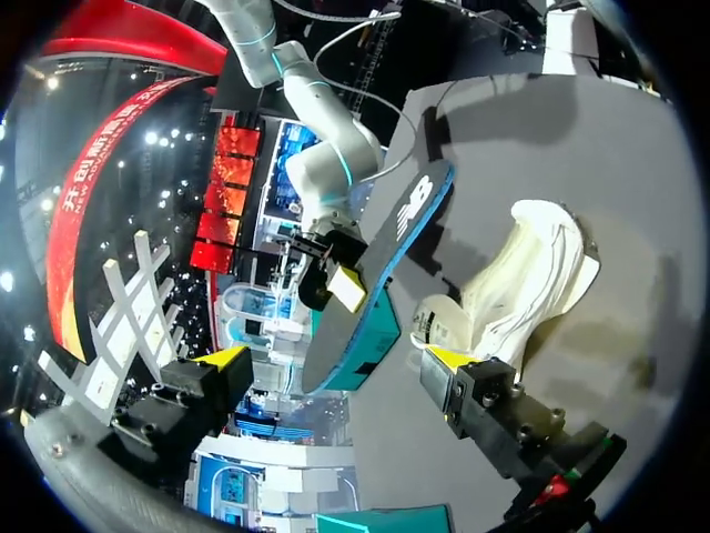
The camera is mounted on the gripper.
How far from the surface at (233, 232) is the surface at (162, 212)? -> approximately 202.5 cm
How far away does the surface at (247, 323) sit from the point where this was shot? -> approximately 502.3 cm
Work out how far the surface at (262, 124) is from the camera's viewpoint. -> approximately 468.5 cm
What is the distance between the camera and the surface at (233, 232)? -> approximately 558.6 cm
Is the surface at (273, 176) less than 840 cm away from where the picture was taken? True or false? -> true
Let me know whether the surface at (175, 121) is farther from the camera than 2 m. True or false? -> true
